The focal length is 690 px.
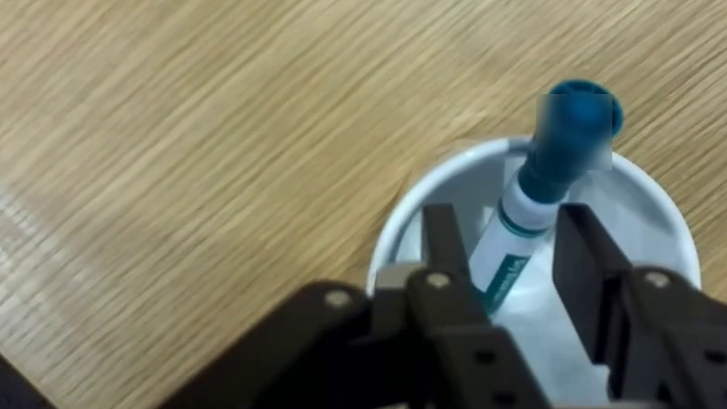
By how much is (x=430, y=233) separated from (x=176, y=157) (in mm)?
156

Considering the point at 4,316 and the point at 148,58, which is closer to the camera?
the point at 148,58

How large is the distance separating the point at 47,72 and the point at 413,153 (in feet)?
0.483

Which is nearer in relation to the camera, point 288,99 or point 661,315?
point 661,315

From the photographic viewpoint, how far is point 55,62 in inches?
10.65

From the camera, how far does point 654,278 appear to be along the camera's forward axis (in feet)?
0.415

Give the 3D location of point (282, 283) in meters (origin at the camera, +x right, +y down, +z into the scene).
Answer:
(-0.033, 0.032, 0.287)

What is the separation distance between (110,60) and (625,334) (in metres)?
0.221

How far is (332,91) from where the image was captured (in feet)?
0.890

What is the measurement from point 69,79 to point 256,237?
96 millimetres

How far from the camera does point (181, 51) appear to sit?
0.269 meters

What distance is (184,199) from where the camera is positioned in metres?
0.281

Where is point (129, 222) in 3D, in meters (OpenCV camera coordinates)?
(-0.095, 0.007, 0.283)

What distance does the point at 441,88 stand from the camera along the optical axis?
0.888 feet

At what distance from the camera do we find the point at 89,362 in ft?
0.969

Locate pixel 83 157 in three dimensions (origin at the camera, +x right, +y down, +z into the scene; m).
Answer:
(-0.112, -0.019, 0.278)

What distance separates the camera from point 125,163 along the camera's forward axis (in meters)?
0.278

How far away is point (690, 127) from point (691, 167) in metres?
0.016

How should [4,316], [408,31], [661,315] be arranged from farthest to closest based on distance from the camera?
[4,316]
[408,31]
[661,315]

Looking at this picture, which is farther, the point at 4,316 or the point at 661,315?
the point at 4,316

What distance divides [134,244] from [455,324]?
0.669 feet

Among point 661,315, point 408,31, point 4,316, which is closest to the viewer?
point 661,315

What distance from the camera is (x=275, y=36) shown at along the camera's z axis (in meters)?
0.267
